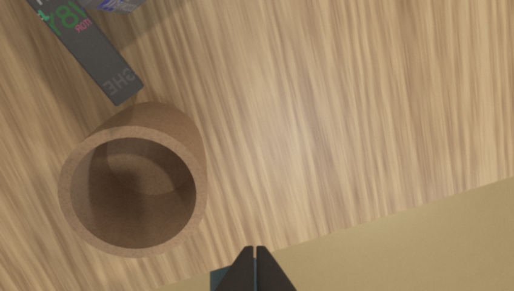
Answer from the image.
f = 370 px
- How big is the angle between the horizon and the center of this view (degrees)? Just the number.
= 71
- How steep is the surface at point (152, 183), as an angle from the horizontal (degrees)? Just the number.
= 0
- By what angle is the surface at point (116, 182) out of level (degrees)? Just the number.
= 85
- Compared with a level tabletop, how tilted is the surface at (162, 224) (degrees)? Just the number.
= 89
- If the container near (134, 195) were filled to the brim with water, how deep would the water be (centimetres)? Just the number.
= 5.0
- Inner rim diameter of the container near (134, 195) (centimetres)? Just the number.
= 4.8
